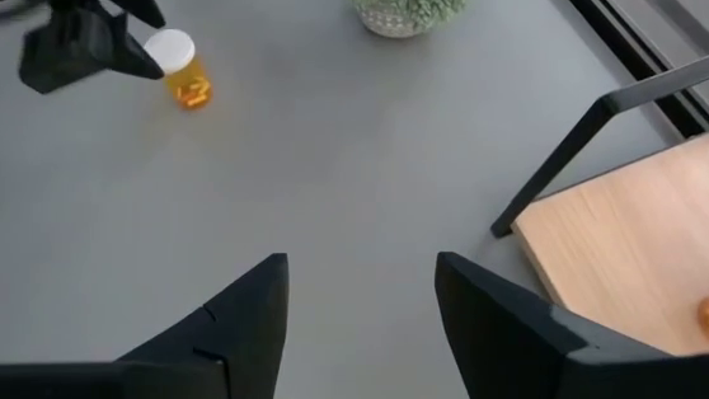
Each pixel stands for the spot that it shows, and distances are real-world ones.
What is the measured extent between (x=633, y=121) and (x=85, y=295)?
20.10 inches

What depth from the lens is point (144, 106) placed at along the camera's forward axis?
412mm

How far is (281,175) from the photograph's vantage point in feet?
1.24

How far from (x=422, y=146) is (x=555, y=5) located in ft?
0.72

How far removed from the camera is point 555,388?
6.2cm

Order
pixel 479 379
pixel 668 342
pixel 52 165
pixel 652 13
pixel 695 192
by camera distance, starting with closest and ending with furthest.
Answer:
pixel 479 379 → pixel 668 342 → pixel 695 192 → pixel 52 165 → pixel 652 13

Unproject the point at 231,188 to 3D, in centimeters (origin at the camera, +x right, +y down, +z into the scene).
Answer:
(-11.2, -1.0, 37.4)

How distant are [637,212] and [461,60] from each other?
21.0cm

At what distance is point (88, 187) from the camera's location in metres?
0.38

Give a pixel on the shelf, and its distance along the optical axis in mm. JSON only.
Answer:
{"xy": [621, 253], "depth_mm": 300}

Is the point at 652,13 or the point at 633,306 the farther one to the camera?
the point at 652,13

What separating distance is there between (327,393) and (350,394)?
0.02 metres

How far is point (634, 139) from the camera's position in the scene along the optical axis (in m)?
0.38

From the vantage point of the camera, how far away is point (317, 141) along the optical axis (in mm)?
391

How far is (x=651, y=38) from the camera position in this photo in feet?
1.35

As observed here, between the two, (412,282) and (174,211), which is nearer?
(412,282)

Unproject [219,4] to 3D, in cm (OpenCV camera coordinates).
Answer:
(-15.3, -22.0, 46.0)

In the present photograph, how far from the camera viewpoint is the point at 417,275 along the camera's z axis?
34.1cm
